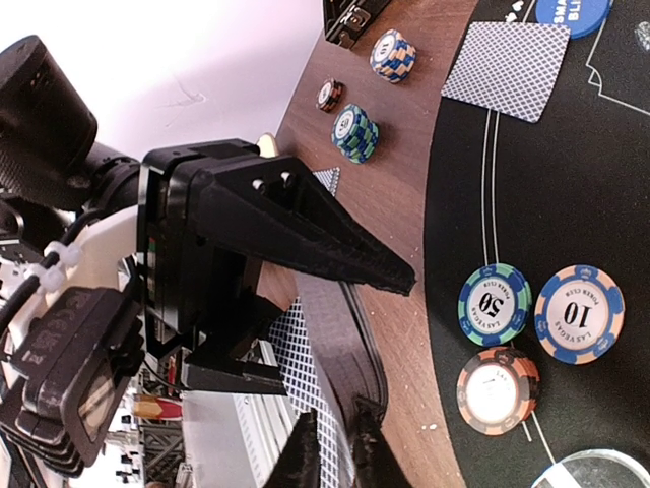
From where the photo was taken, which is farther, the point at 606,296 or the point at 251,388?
the point at 251,388

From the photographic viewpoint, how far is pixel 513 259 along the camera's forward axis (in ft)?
0.503

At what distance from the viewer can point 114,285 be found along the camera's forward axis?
0.113 meters

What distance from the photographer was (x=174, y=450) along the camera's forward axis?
9.788ft

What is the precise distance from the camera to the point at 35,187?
0.378 ft

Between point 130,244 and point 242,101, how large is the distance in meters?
0.487

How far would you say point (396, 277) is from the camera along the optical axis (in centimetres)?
11.5

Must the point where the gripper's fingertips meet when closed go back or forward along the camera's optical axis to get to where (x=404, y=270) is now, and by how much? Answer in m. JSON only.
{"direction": "forward", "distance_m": 0.028}

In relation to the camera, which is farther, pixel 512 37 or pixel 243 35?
pixel 243 35

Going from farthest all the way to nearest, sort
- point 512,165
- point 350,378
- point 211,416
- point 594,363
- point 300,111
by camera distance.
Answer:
1. point 211,416
2. point 300,111
3. point 512,165
4. point 594,363
5. point 350,378

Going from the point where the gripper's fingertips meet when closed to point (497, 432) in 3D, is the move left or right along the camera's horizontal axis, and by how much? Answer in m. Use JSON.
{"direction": "right", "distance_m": 0.072}

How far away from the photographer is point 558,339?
11.5 centimetres

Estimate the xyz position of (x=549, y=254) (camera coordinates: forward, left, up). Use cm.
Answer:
(13.6, -10.1, -0.6)

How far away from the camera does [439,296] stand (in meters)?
0.191

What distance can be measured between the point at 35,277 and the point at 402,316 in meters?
0.197

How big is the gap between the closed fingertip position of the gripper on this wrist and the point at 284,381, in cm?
4.7

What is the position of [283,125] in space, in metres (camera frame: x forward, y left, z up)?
(0.506, 0.070, 0.177)

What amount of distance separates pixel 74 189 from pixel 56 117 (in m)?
0.037

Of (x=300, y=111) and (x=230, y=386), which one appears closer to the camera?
(x=230, y=386)

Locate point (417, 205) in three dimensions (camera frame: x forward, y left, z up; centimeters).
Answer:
(22.5, -5.9, 2.4)

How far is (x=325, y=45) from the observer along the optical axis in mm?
438

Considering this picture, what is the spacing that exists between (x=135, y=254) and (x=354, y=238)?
0.295ft

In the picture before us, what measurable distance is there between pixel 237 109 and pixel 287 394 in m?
0.521

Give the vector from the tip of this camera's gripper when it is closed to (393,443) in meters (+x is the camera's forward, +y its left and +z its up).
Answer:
(0.101, -0.039, -0.076)

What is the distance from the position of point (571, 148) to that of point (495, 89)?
0.217 feet

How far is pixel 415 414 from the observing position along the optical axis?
185 millimetres

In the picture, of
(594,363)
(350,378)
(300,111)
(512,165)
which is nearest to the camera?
(350,378)
